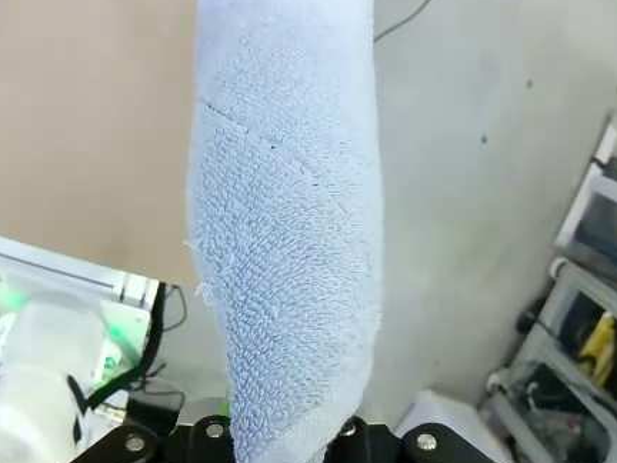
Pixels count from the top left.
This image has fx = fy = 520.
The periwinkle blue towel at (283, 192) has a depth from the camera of ten centimetres.
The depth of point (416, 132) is one hundred fifty centimetres.
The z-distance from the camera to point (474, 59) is one hundred forty-six centimetres.
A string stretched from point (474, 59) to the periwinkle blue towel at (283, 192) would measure one hundred fifty-four centimetres.
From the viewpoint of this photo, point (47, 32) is forty-three centimetres away.
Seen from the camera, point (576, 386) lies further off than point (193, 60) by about one hundred centimetres.
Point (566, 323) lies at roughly one hundred sixty-five centimetres from the camera.
